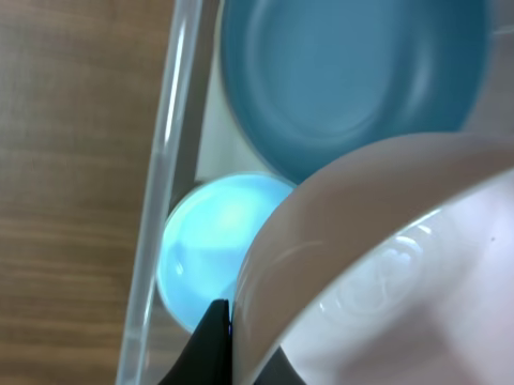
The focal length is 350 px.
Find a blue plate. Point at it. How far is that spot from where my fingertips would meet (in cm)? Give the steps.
Where the fingertips would meet: at (233, 316), depth ~ 9.5 cm
Blue plate: at (351, 73), depth ~ 28.0 cm
Forward = object depth - fingertip depth = 28.0 - 9.5 = 18.5 cm
Right of the fingertips ~ 9.3 cm
Down from the fingertips ~ -13.1 cm
Straight-line distance = sqrt(forward**2 + right**2 + down**2) = sqrt(18.5**2 + 9.3**2 + (-13.1)**2) = 24.5 cm
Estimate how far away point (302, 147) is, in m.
0.277
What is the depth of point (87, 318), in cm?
27.5
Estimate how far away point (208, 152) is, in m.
0.278
